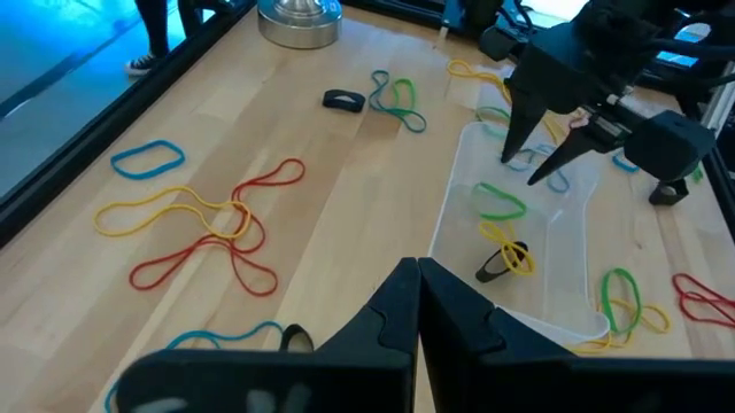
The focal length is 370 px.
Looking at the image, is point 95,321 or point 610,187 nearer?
point 95,321

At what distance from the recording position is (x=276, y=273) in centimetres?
33.6

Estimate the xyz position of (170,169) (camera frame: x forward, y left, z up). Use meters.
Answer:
(0.389, 0.210, 0.044)

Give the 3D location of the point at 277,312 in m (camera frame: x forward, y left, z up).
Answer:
(0.315, 0.079, -0.087)

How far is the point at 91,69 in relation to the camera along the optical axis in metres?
1.920

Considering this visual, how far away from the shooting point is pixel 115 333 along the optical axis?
288mm

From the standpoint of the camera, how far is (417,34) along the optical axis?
0.625 meters

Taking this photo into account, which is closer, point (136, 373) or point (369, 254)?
point (136, 373)

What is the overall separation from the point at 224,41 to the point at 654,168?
54.0cm

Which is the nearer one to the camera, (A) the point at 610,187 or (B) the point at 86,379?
(B) the point at 86,379

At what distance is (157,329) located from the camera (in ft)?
0.962

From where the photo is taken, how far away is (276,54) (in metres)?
0.534

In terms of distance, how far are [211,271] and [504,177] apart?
34.0 cm

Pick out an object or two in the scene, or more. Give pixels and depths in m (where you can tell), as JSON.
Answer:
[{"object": "green band", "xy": [498, 201]}, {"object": "bin", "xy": [518, 252], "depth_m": 0.359}]

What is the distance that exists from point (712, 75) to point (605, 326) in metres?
0.496

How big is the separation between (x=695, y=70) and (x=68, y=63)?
8.286 feet

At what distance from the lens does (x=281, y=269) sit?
1.114 feet

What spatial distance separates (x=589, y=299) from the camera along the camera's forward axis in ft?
1.194
